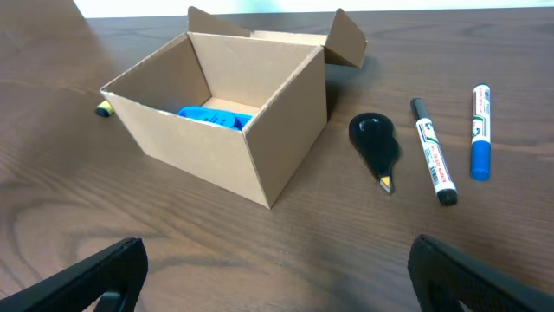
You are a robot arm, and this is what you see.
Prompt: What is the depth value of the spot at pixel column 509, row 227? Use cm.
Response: 21.8cm

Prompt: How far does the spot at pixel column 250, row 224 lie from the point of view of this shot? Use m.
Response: 0.262m

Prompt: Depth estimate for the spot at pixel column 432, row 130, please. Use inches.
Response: 11.1in

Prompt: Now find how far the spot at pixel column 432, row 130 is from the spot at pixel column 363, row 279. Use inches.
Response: 6.6in

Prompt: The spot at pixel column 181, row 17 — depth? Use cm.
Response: 72.1cm

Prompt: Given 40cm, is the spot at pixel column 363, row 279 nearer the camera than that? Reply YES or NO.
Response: YES

